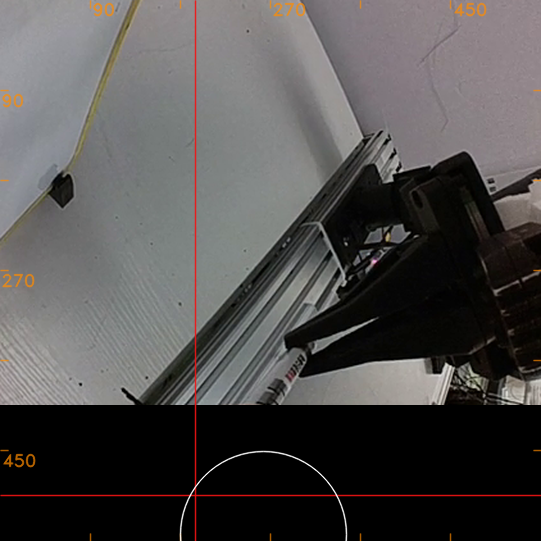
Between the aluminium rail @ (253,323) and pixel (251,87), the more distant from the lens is pixel (251,87).
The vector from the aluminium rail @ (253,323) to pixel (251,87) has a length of 28cm.
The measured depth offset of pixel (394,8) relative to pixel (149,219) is 28cm.
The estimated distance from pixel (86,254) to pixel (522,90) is 66cm.
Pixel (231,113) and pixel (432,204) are 35cm apart.
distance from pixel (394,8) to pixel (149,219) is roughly 54cm
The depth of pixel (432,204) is 17cm.
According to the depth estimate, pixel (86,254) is 31cm from the camera.
